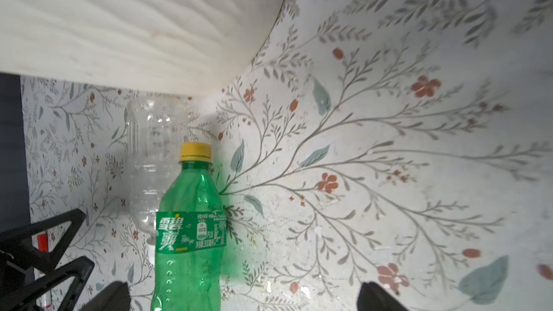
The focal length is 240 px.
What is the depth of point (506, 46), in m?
0.140
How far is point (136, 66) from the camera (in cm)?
16.6
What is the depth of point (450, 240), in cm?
15.6
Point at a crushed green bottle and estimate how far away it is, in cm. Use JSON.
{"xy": [190, 215], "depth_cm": 19.9}
